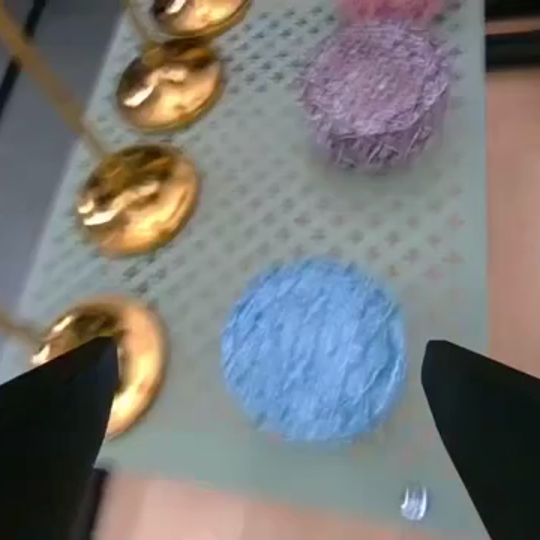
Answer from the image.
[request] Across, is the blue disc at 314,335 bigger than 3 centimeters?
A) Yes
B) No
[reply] A
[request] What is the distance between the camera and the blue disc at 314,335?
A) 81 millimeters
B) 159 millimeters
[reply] B
